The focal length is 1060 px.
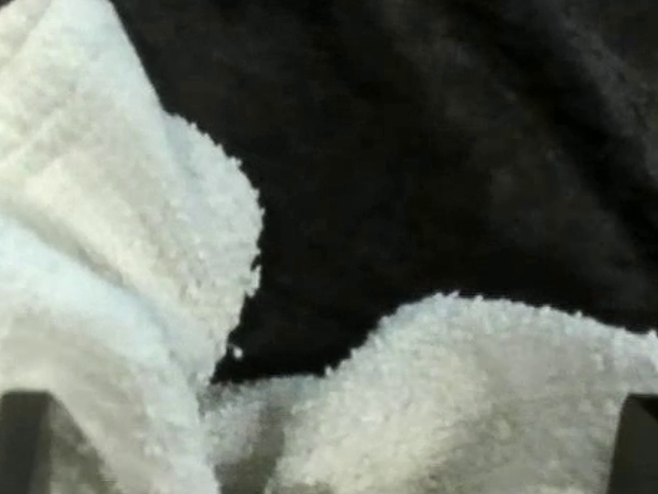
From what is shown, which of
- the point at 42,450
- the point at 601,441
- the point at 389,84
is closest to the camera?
the point at 42,450

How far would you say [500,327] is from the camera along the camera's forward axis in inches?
7.81

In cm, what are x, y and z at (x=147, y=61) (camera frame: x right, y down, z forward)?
(-3.4, -3.5, 19.9)

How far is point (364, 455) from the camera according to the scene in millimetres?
202

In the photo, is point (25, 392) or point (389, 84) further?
point (389, 84)

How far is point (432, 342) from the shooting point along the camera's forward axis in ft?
0.660

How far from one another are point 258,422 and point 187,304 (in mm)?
33

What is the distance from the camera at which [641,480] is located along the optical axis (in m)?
0.162

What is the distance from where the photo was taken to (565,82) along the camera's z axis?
8.43 inches

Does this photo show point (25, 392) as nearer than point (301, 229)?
Yes

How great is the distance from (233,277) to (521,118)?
64 millimetres

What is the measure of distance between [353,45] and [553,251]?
5.8 centimetres

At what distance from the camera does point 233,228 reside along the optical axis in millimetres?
197

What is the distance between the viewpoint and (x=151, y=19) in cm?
19.8

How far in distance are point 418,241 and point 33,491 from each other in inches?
4.35

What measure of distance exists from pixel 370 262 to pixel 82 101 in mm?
69

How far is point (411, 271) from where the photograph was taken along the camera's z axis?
0.715 feet

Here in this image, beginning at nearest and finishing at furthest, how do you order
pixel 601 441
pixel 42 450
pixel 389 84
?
pixel 42 450
pixel 601 441
pixel 389 84

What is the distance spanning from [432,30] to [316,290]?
0.054 m

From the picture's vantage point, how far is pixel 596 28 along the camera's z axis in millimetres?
213

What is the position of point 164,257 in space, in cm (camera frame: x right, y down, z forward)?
(-2.9, 0.2, 18.5)

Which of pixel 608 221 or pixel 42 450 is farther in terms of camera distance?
pixel 608 221

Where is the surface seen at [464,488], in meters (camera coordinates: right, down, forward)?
(0.024, 0.044, 0.196)
